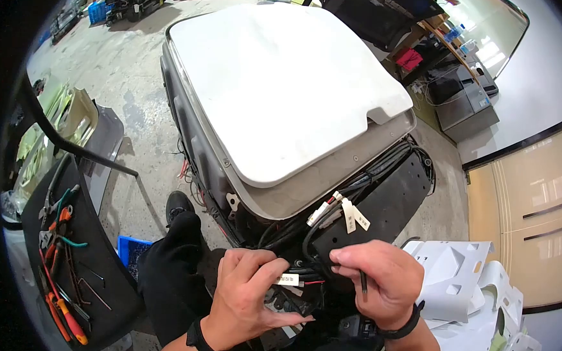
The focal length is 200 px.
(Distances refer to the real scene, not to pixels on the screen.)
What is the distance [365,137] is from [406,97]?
0.14m

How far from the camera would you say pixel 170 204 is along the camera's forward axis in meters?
0.67

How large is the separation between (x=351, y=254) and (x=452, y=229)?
1.84 m

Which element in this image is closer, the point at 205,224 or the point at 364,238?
the point at 364,238

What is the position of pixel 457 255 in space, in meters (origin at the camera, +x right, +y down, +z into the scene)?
(0.785, 0.350, 0.568)

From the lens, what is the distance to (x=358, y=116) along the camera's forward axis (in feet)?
0.69

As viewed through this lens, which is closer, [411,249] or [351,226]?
[351,226]

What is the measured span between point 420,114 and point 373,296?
206.8cm

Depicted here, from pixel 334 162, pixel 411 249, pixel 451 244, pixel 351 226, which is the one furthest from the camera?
pixel 411 249

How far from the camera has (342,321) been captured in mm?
191

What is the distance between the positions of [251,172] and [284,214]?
5.7 centimetres

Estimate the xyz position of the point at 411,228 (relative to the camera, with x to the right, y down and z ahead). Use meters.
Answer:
(0.822, 0.330, 1.034)

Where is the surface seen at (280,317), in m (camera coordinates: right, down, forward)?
(-0.005, 0.163, 0.187)

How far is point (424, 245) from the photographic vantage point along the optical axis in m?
0.79

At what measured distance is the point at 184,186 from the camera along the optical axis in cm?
73.7

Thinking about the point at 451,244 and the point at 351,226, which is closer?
the point at 351,226

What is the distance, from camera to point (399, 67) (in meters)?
1.70

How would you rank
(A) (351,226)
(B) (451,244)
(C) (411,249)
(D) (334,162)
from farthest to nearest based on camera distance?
(C) (411,249) > (B) (451,244) > (D) (334,162) > (A) (351,226)

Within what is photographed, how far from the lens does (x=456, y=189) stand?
1443mm

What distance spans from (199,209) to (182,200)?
0.253 ft

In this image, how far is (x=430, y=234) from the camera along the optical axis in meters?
1.06

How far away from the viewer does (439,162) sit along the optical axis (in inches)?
58.49

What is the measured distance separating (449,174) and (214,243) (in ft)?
6.83
